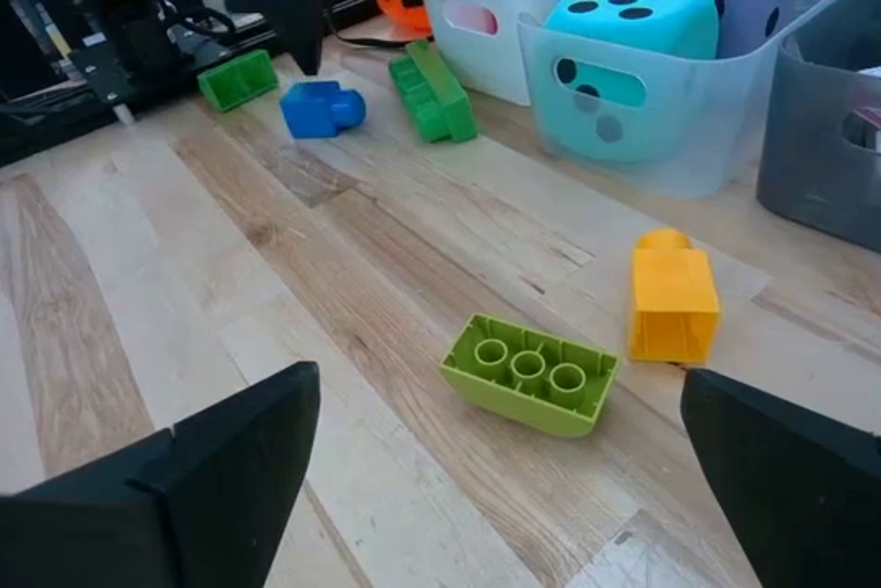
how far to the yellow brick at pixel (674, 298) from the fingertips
about 126 millimeters
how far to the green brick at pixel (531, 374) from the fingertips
about 107 millimeters
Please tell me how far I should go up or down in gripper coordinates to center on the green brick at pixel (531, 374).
down: 48 millimeters
